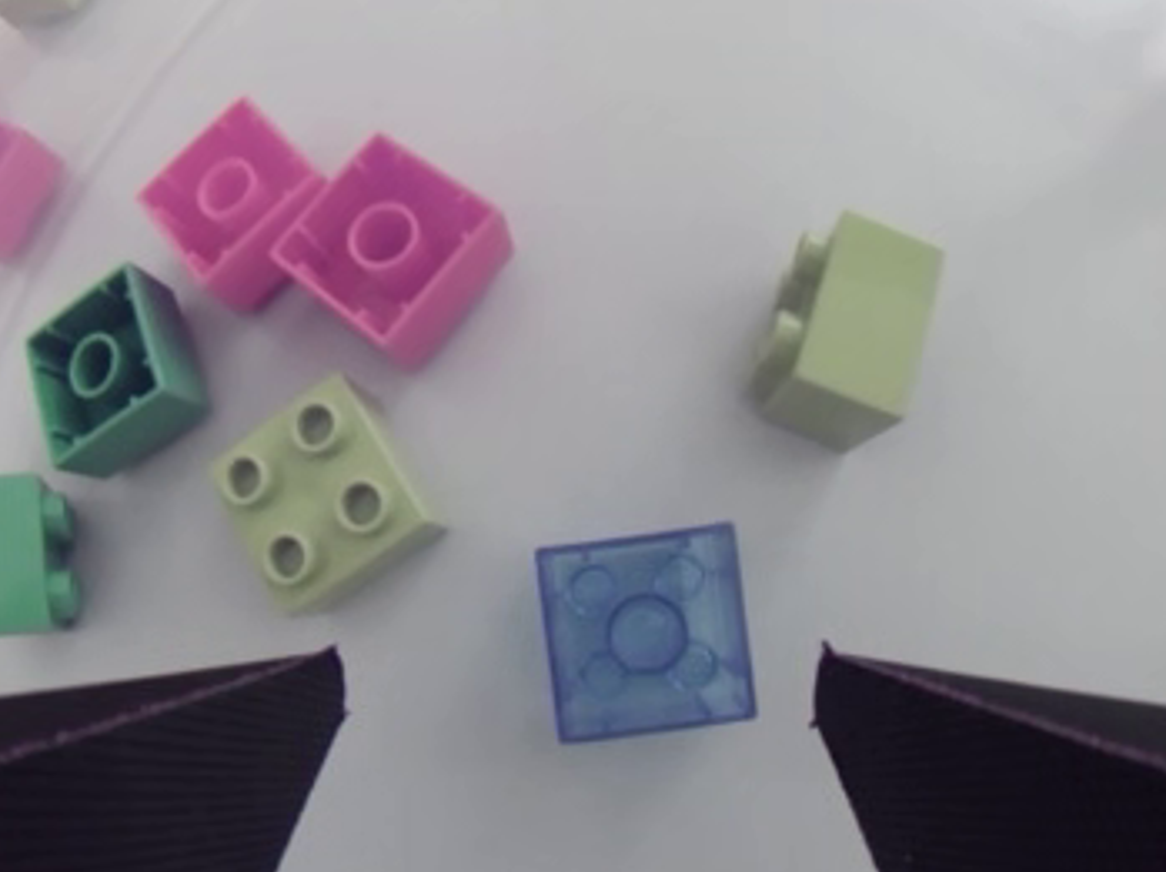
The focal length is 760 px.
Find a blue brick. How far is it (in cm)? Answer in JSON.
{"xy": [643, 596], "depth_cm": 11.7}
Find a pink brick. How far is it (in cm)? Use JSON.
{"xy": [242, 182], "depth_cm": 13.4}
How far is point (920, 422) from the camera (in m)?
0.138
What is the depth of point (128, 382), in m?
0.132
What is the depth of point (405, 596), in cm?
14.0
